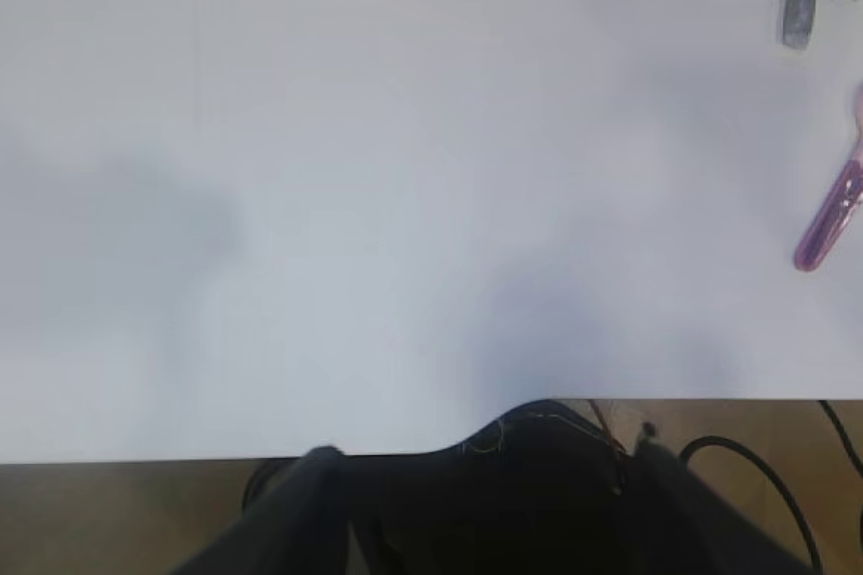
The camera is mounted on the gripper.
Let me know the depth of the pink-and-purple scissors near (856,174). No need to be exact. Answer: 0.41 m
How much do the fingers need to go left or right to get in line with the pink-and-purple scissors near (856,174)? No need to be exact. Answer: Right: 0.21 m
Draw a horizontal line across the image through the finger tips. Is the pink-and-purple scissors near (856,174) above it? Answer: Yes
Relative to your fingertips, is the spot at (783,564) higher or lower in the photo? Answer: Lower
